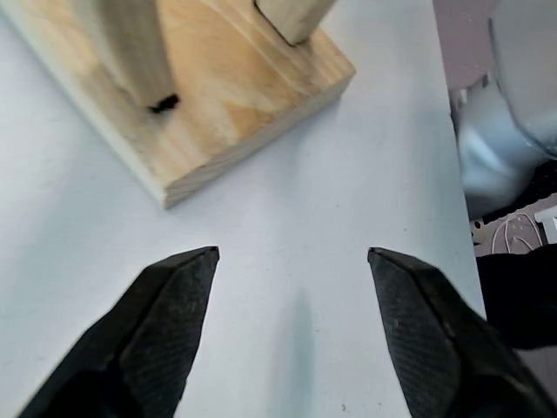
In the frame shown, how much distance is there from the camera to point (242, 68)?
15.0 cm

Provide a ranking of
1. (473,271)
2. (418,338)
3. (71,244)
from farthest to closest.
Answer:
1. (473,271)
2. (71,244)
3. (418,338)

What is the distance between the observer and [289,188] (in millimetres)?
160

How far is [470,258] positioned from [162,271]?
19.6 centimetres

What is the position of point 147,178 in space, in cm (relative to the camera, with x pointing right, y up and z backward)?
(-6.7, 2.4, -12.6)

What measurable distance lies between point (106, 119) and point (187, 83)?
1.69 inches

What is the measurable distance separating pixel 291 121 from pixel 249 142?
3.6cm

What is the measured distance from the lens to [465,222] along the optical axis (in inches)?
7.51

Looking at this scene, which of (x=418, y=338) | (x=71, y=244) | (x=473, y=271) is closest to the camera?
(x=418, y=338)

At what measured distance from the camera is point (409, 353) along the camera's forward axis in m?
0.068

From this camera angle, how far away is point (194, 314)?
0.262ft

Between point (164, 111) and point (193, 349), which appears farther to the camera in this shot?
point (164, 111)

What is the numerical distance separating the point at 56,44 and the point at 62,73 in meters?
0.013

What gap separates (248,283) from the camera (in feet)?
0.449

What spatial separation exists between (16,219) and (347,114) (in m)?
0.200

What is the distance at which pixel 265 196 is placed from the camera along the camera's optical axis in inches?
6.07

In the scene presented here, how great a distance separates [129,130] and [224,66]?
0.064 meters

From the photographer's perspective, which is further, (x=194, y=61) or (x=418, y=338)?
(x=194, y=61)

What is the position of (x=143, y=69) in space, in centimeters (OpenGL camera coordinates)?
(-5.7, 6.3, -10.4)

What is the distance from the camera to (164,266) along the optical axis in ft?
0.232

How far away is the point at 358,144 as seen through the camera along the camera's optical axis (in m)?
0.186

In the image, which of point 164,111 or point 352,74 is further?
point 352,74

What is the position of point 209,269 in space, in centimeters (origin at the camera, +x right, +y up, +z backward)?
(-2.7, -1.4, -9.3)
